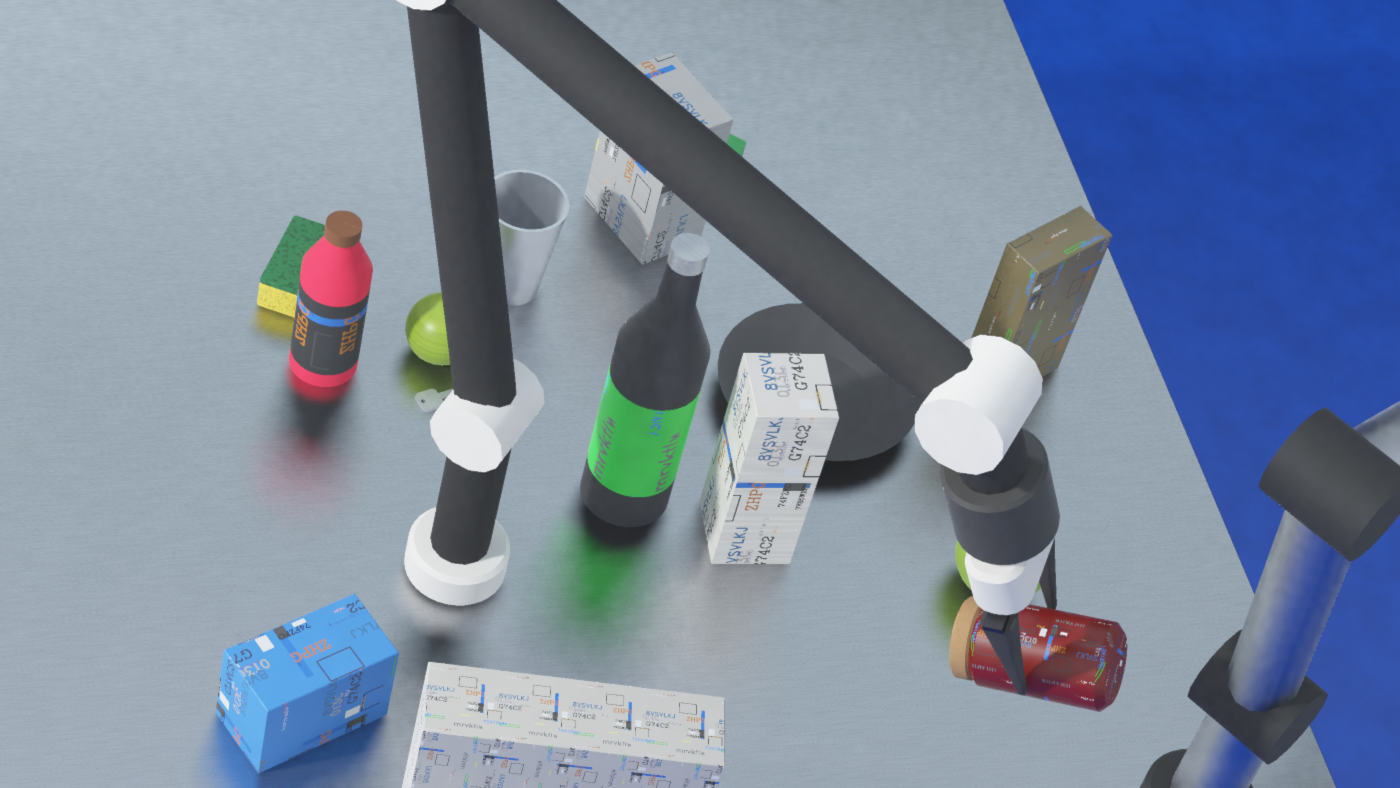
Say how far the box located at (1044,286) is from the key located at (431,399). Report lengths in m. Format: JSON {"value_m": 0.53}
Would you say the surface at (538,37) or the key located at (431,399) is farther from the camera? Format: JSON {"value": "key located at (431,399)"}
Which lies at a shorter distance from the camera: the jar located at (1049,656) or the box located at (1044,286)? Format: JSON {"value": "jar"}
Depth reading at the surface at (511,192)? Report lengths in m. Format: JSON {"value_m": 2.78}
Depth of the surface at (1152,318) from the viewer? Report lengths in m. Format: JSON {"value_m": 3.81}
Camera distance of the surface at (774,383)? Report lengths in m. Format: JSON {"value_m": 2.54}
